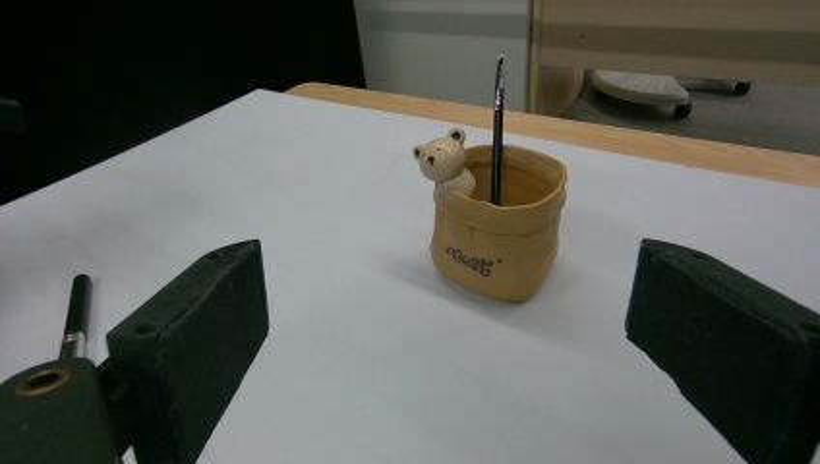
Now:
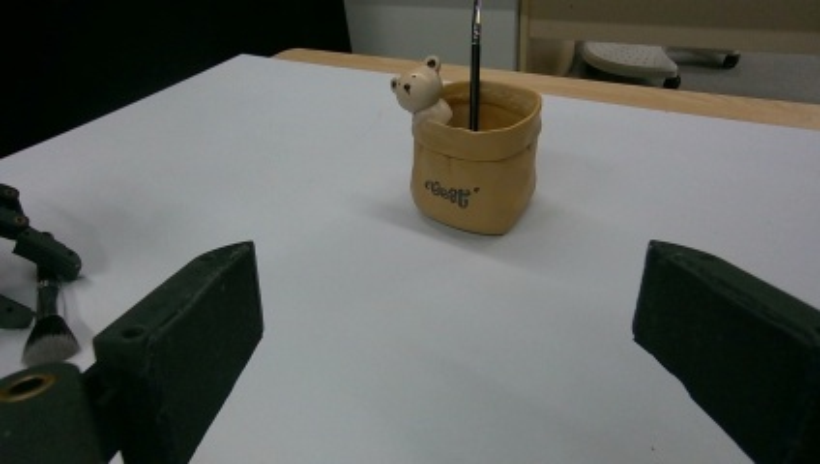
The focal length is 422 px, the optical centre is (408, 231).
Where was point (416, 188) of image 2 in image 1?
[437, 251]
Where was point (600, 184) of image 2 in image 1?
[622, 247]
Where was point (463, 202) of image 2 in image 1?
[485, 271]
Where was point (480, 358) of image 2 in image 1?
[505, 445]
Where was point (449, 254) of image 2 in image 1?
[470, 322]
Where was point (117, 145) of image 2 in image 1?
[134, 186]
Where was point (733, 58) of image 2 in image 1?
[745, 85]
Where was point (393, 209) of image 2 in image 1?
[412, 268]
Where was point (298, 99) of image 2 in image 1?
[314, 141]
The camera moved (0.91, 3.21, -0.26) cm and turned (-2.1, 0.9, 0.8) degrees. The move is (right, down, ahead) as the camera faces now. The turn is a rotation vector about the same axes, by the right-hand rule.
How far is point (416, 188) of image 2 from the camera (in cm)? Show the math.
Match in image 1: (437, 251)
Lens distortion: small
Without the rotation = (437, 251) rotated by (2.1, -0.9, -0.8) degrees = (430, 235)
Shift in y = 235 - 188 = 47 px
Pixels from centre = 235 - 231 = 4 px
Depth = (focal length * move down - pixels from centre * move ahead) / shift = (422 * 3.21 - 4 * (-0.26)) / 47 = (1354.62 - (-1.04)) / 47 = 1355.66 / 47 = 28.8 cm
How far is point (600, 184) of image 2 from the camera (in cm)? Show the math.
Match in image 1: (622, 247)
Lens distortion: small
Without the rotation = (622, 247) rotated by (2.1, -0.9, -0.8) degrees = (614, 229)
Shift in y = 229 - 184 = 45 px
Pixels from centre = 229 - 231 = -2 px
Depth = (focal length * move down - pixels from centre * move ahead) / shift = (422 * 3.21 - (-2) * (-0.26)) / 45 = (1354.62 - 0.52) / 45 = 1354.1 / 45 = 30.1 cm
